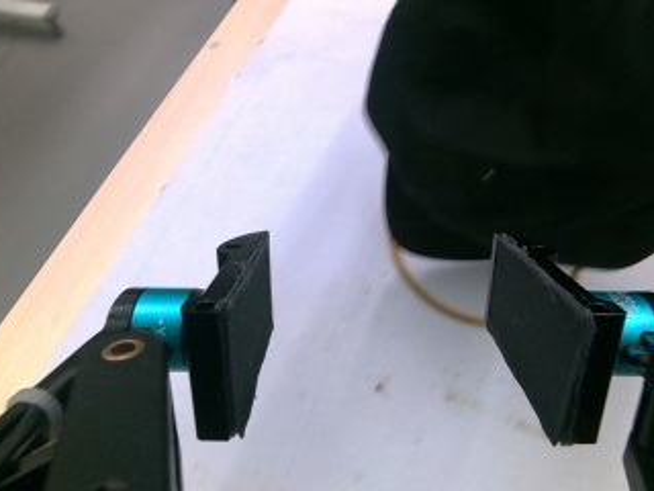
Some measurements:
(1) how far away is the surface at <68, 86> from the camera in this shot
A rough figure will do.
Solution: 51 inches
(2) Where along the depth axis is the surface at <201, 150>, counting from the camera? A rough figure will do.
Solution: 17 inches
(3) Which object has the greater depth, the surface at <460, 273> or the surface at <209, 383>?
Solution: the surface at <460, 273>
(4) Between the surface at <74, 438> and the surface at <528, 428>, what's the distance? A rough figure will do.
Solution: 13 inches
(5) If I'm looking through this camera, how far away is the surface at <528, 428>? A rough figure will do.
Solution: 12 inches
(6) distance from the surface at <209, 383> to the surface at <460, 273>? A rough figure will do.
Solution: 12 inches
